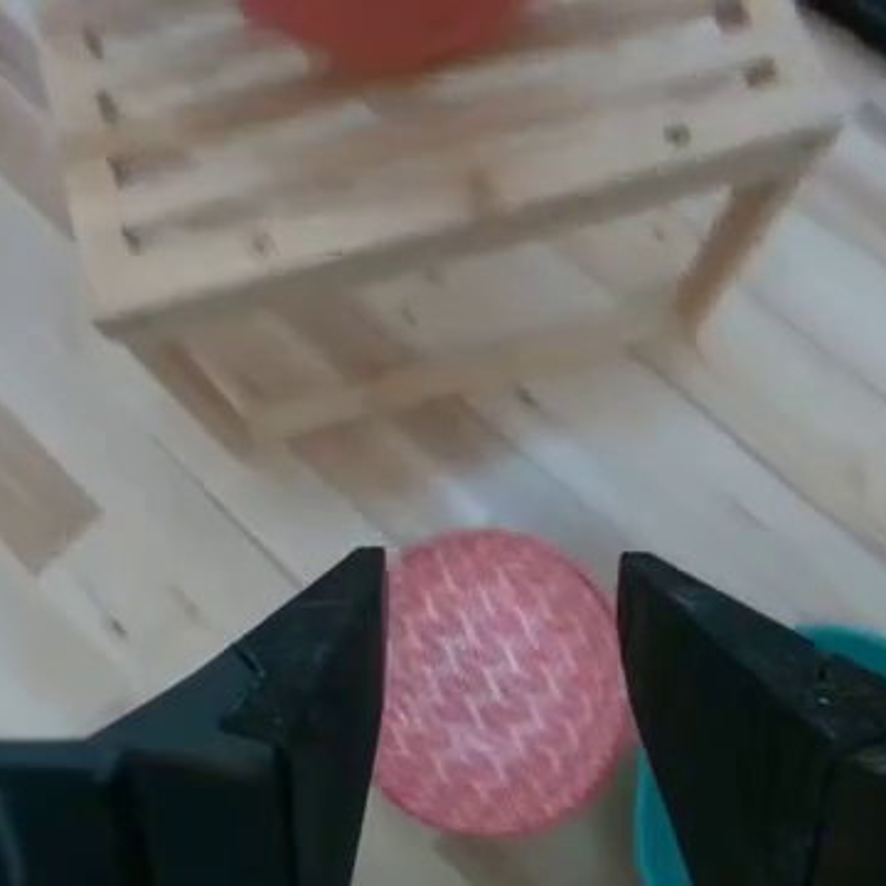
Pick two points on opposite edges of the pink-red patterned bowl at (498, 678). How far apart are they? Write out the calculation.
Physical span ≈ 11.6 cm
Edges: (498, 834), (516, 535)
Apparent span = sqrt((516 - 498)^2 + (834 - 535)^2) = 300 px
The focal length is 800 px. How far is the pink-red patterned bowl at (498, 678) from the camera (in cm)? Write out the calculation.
Depth = focal length * physical span / apparent span = 800 * 11.6 / 300 = 30.9 cm
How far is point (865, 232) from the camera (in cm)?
43.5
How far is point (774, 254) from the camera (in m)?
0.433
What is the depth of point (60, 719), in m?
0.380
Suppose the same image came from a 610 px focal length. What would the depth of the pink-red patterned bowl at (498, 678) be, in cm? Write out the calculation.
Depth = focal length * physical span / apparent span = 610 * 11.6 / 300 = 23.6 cm
